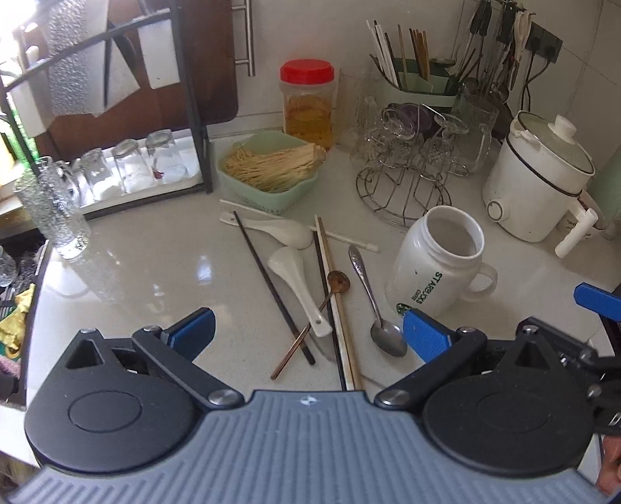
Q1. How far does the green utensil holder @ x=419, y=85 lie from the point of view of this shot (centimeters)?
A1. 47.3 centimeters

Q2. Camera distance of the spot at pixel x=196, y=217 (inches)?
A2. 16.8 inches

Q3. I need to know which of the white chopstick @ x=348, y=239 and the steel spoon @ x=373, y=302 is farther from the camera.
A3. The white chopstick

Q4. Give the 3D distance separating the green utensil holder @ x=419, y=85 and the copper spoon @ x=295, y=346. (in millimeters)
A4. 507 millimeters

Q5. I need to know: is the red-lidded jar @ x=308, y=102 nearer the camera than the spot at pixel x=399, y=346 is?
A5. No

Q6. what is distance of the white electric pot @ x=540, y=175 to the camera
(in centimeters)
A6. 33.2 centimeters

